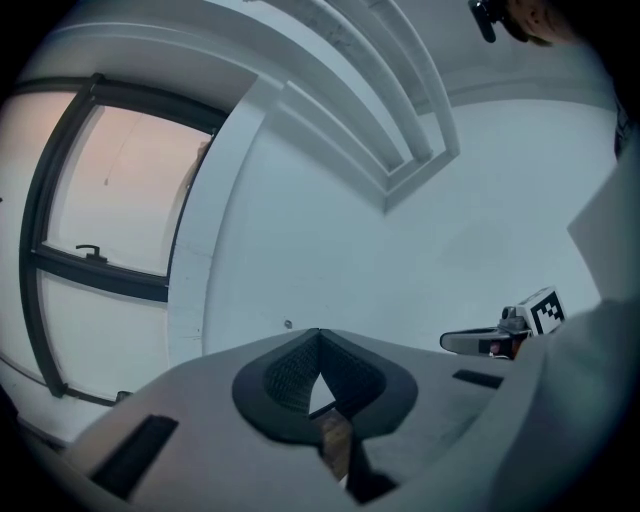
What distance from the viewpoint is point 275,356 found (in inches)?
2.47

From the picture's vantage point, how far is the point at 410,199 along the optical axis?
912mm

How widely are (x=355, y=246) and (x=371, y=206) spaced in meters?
0.305

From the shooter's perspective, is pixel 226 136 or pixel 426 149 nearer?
pixel 226 136

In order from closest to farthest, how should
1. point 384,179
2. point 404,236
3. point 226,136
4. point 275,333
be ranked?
point 226,136, point 275,333, point 404,236, point 384,179

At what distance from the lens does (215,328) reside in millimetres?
423

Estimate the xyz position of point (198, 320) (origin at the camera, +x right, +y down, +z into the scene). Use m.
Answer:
(-0.354, 0.191, 0.355)

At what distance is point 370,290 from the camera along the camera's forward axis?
992 millimetres

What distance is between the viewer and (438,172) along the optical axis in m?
0.779

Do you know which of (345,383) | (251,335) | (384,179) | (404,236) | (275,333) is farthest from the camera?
(384,179)

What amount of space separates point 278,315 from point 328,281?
0.941 feet

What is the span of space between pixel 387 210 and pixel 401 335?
0.849 meters

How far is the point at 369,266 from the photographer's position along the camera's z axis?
0.957m

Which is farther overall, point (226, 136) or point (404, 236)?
point (404, 236)

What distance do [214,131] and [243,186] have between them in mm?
455

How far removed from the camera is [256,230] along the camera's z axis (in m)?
0.495

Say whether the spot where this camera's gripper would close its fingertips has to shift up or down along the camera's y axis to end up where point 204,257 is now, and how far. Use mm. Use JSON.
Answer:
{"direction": "up", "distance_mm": 48}

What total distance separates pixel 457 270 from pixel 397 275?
0.352 metres

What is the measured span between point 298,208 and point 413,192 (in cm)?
83.2

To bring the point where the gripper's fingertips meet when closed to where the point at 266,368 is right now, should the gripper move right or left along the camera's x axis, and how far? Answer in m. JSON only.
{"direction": "left", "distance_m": 0.030}

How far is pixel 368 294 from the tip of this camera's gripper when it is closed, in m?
0.954

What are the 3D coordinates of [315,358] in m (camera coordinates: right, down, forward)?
(-0.003, 0.067, 0.087)

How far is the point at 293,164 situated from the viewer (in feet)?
1.817

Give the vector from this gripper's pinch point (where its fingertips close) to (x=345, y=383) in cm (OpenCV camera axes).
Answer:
(0.6, 1.7, -4.2)

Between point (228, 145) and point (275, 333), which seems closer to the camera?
point (228, 145)

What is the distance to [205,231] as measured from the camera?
1.168 feet

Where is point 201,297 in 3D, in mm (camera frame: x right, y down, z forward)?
(-336, 120, 360)
